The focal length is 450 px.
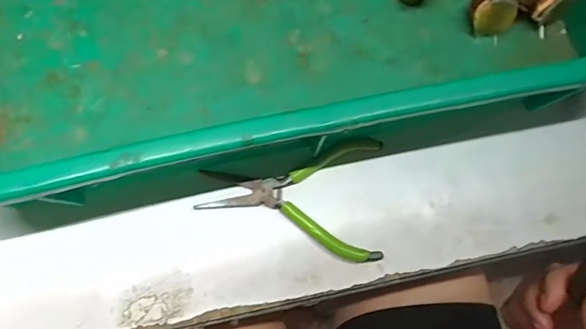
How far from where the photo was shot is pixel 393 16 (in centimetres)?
32.4

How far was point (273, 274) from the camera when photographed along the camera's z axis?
281 mm

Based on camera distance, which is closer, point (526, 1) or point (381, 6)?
point (526, 1)

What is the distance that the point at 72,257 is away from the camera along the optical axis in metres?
0.28

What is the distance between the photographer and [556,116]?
329 mm

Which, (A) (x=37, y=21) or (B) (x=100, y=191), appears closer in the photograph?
(B) (x=100, y=191)

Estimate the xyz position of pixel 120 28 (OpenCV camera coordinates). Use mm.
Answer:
(-122, -96, 315)

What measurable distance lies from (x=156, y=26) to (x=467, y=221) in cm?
25.0

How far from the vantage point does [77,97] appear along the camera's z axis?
0.30 m

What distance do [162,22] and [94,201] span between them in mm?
133

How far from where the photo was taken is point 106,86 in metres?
0.31

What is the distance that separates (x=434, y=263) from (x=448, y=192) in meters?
0.05

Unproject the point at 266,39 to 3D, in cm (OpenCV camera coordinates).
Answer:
(-1.9, -8.9, 31.8)

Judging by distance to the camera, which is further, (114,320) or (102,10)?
(102,10)

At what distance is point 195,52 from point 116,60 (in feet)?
0.18

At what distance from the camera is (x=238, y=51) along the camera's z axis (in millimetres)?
314

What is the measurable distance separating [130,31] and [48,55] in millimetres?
58

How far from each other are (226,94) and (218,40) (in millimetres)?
42

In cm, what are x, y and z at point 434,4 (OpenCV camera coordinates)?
(10.3, -11.7, 32.7)

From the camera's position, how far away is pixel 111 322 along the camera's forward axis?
27.1cm

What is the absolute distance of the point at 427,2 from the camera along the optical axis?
32.6 centimetres
